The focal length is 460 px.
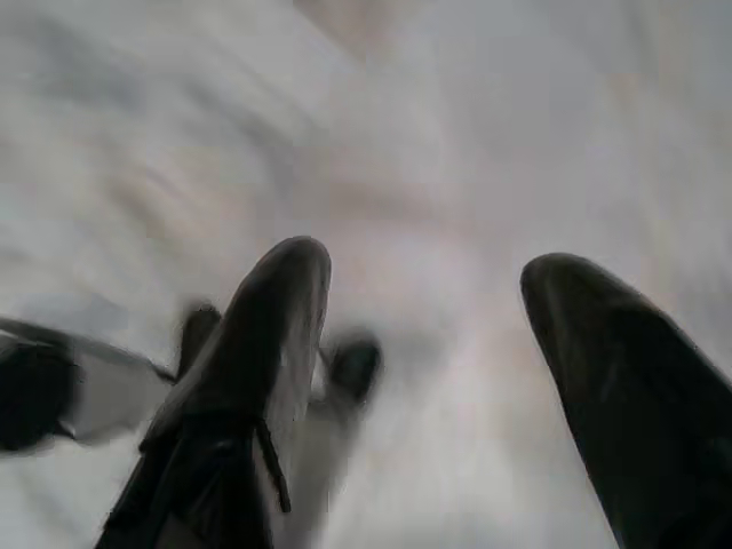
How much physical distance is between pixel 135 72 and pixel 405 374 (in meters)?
0.640

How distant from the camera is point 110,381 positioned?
0.385 meters

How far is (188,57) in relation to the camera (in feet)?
2.424

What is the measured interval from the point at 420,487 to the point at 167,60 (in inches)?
29.22

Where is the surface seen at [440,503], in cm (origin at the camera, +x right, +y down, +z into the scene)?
(9.1, 29.5, 59.0)

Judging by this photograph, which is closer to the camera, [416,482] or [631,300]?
[631,300]

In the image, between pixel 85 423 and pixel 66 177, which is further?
pixel 66 177

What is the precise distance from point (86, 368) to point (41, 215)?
0.535 meters

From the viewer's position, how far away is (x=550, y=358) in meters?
0.088

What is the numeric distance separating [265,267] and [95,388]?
0.359m

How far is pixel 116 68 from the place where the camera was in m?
0.756

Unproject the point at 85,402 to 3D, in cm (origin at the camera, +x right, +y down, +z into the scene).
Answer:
(-21.9, 10.1, 35.7)

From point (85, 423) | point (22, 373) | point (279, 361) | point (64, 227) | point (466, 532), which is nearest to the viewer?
point (279, 361)

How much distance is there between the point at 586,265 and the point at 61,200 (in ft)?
2.819

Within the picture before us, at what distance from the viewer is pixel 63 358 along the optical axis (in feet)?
1.105

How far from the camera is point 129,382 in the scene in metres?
0.413

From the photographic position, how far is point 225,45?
729 millimetres

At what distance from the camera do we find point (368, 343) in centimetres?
61.1

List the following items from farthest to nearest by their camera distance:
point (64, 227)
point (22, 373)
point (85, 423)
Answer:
1. point (64, 227)
2. point (85, 423)
3. point (22, 373)

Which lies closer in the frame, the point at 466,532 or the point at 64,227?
the point at 466,532

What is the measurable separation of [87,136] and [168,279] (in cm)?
29.6

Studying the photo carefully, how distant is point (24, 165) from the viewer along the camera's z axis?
768 millimetres

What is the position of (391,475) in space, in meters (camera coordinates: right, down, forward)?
(0.029, 0.262, 0.598)
